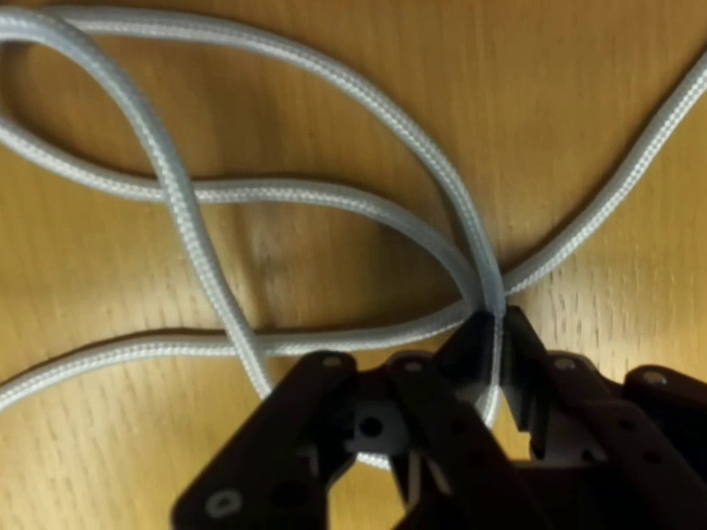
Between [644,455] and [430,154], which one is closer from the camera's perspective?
[644,455]

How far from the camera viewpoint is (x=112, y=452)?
0.178 m

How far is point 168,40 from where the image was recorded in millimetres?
150

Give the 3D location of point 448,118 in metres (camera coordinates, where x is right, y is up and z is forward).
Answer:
(0.028, 0.043, 0.158)

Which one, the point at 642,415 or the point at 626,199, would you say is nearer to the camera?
the point at 642,415

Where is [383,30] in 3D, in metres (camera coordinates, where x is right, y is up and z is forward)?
(0.008, 0.066, 0.152)

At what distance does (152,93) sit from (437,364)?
4.20 inches

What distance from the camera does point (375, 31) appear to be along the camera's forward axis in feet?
0.497

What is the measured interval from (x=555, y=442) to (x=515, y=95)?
0.098m

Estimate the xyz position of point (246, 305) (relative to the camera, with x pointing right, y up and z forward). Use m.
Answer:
(-0.033, -0.012, 0.169)

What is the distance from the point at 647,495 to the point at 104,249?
14.8 cm

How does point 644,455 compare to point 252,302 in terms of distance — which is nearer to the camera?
point 644,455

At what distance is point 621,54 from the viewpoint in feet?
0.511

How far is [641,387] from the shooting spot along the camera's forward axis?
0.114 meters

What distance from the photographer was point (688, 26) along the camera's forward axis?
0.507 ft

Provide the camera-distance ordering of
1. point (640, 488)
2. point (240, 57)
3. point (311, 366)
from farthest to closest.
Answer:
point (240, 57)
point (311, 366)
point (640, 488)

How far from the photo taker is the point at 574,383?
0.116m

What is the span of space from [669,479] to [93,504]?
174 millimetres

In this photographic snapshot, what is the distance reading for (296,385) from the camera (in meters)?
0.118

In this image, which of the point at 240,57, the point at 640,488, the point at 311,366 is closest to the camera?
the point at 640,488

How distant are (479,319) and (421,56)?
7.7 cm

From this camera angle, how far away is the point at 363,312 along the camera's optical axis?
16.9cm
